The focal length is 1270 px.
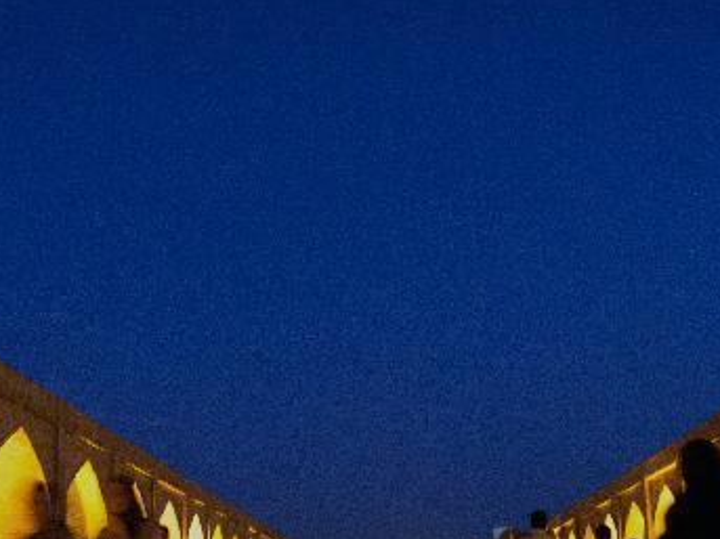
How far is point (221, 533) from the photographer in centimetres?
3446

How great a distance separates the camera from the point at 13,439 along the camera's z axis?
16.7 metres

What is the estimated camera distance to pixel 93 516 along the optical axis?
21893mm

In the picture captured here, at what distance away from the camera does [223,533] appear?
3489cm

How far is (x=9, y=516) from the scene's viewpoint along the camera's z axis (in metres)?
18.0

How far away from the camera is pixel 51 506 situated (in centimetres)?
752
